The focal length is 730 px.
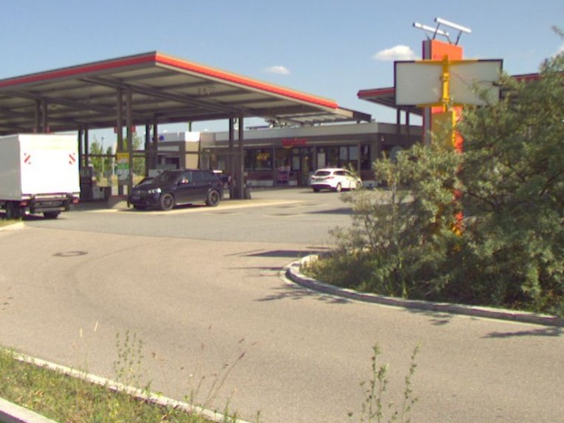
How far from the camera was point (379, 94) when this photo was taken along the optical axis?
49.4 metres

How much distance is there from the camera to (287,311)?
8697mm

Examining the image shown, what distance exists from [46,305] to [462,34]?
8220 millimetres

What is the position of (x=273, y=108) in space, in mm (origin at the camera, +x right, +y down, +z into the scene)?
(-505, -5442, 39829)

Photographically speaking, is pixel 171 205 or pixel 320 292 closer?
pixel 320 292

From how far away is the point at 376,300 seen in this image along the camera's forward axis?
29.0ft

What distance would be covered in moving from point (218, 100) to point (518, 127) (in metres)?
27.9

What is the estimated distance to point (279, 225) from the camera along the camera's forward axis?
23.3 metres

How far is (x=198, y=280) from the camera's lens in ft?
38.6

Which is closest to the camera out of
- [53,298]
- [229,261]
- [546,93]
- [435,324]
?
[435,324]

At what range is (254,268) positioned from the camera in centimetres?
1274

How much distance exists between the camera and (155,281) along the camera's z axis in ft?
38.9

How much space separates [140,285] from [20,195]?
52.3ft

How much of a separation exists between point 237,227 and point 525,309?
15.1m

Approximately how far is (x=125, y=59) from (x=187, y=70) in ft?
8.32

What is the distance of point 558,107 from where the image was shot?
911cm

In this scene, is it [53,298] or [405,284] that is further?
[53,298]

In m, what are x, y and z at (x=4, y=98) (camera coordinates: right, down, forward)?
(-14.54, -5.76, 36.82)

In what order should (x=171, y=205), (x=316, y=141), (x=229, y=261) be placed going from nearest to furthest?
(x=229, y=261) → (x=171, y=205) → (x=316, y=141)

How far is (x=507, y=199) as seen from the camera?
10087mm

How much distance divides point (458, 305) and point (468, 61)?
3779 mm

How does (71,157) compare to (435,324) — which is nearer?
(435,324)

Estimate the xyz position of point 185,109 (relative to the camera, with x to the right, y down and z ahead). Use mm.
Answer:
(-5489, -5604, 40931)
